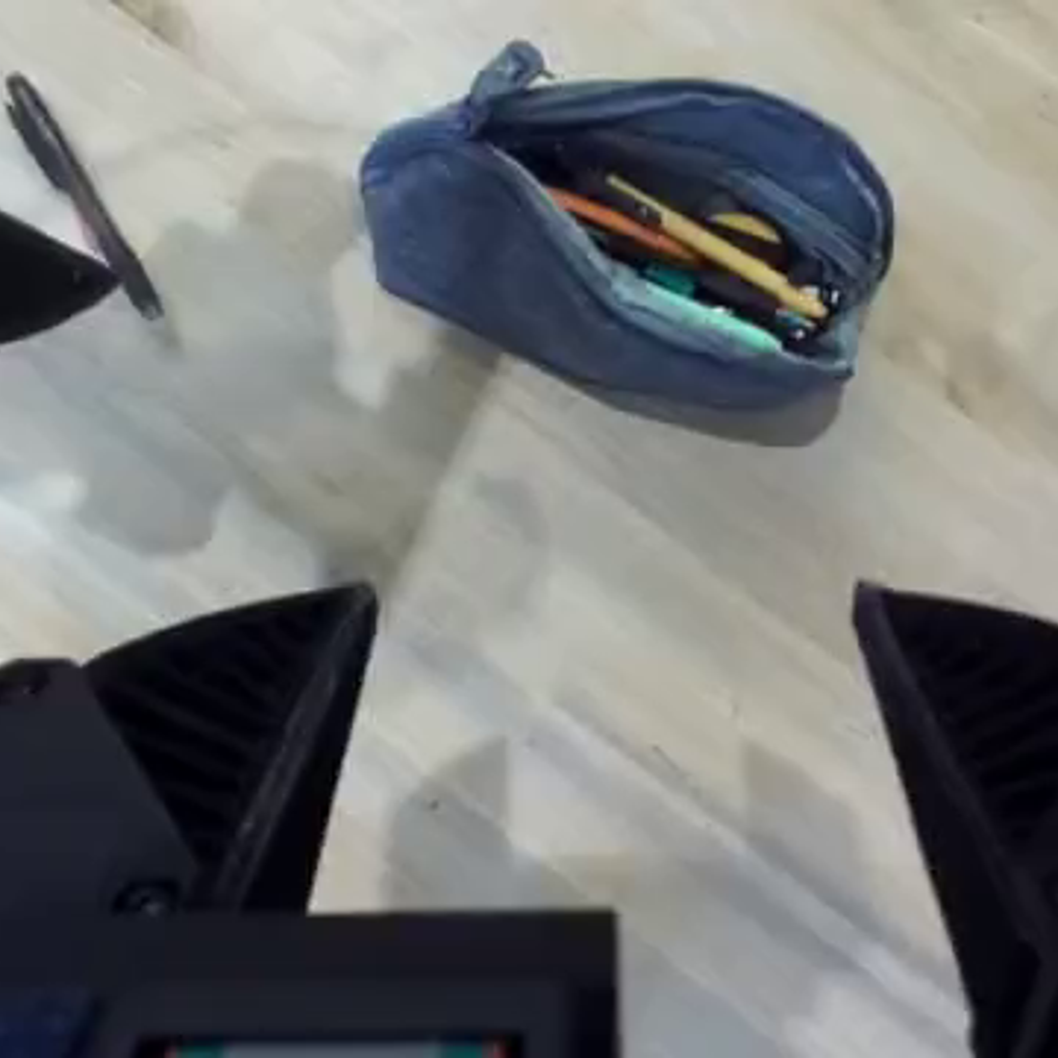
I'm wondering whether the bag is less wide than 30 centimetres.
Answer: yes
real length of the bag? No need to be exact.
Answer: about 23 centimetres
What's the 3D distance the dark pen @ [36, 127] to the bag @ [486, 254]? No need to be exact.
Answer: about 22 centimetres
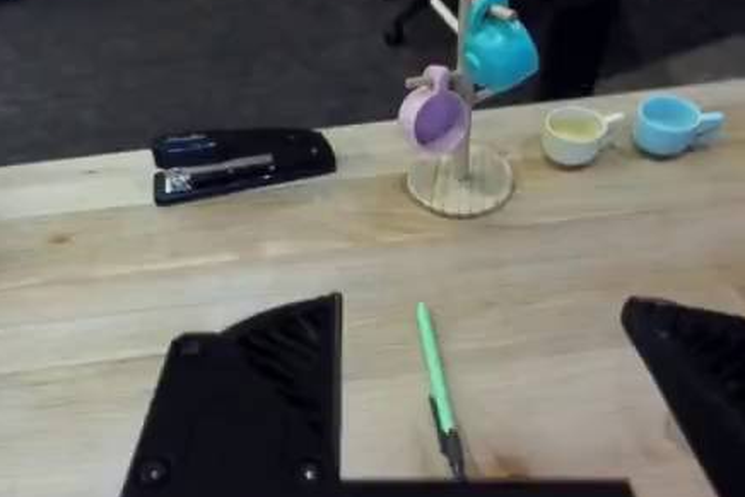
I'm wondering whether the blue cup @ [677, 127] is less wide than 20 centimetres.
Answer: yes
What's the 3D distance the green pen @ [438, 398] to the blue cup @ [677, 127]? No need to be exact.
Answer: about 38 centimetres
